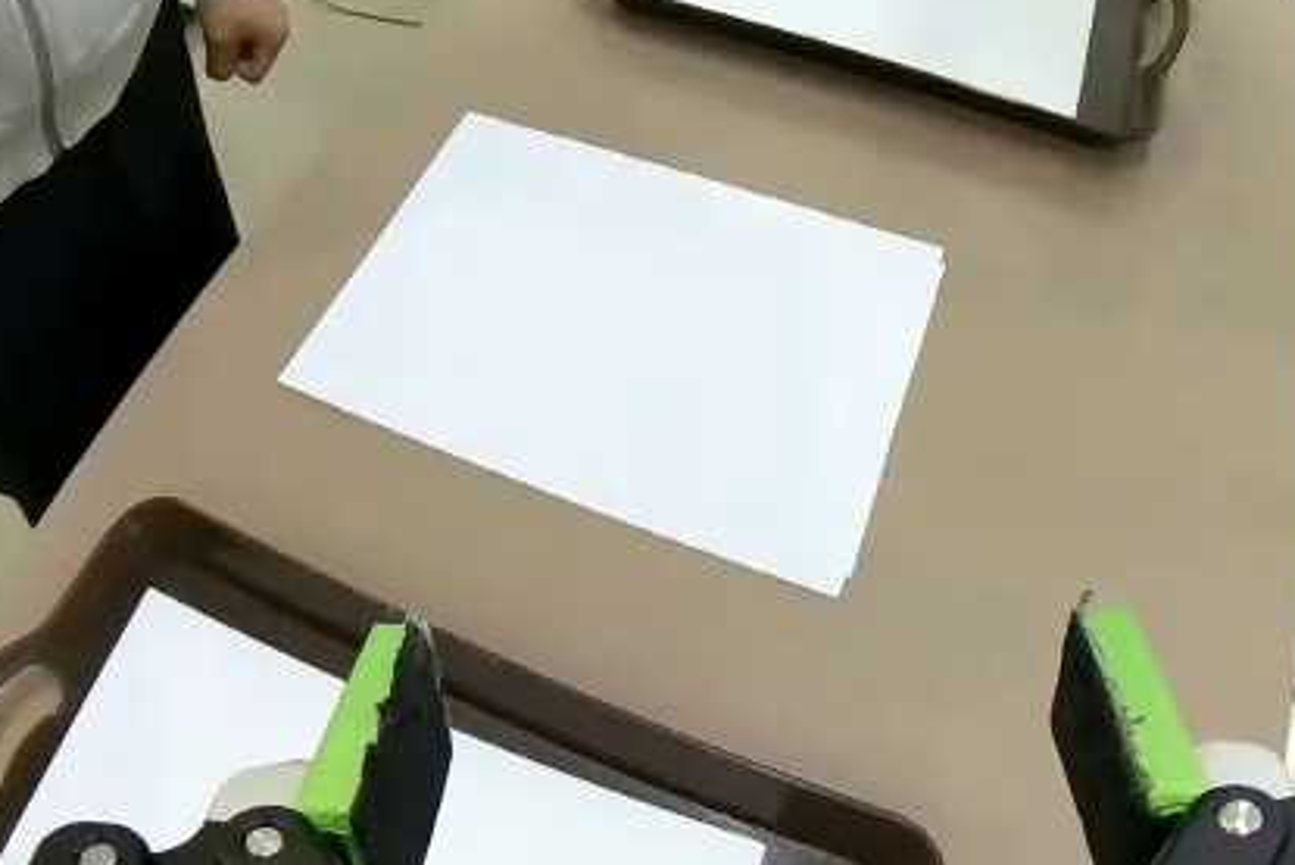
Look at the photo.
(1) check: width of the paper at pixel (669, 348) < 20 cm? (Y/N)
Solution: N.
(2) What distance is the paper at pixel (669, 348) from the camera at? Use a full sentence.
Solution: From the viewpoint of this photo, the paper at pixel (669, 348) is 57.4 cm away.
